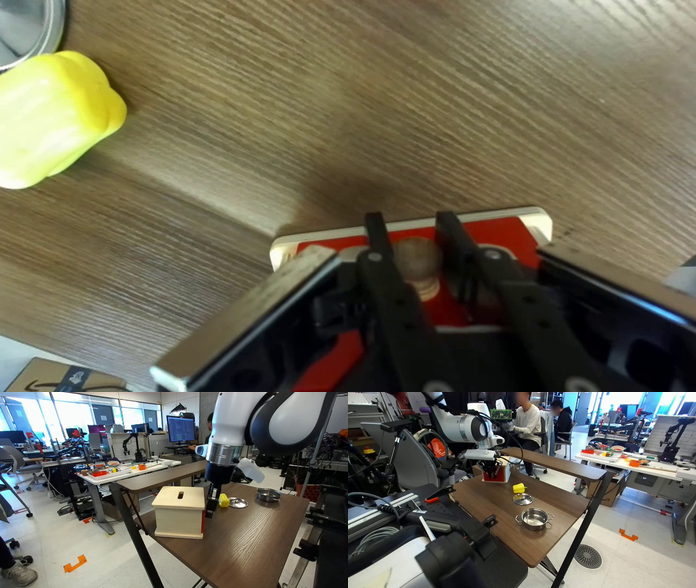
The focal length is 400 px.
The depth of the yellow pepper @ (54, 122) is 16.2 centimeters.
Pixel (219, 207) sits 21.8 centimeters from the camera.
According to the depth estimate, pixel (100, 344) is 27.1 centimeters from the camera.
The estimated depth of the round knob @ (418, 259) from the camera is 15.9 centimeters.
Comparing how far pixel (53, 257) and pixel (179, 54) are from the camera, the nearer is pixel (179, 54).
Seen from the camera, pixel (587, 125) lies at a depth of 19.0 centimeters.
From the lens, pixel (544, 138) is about 19.4 centimeters away.
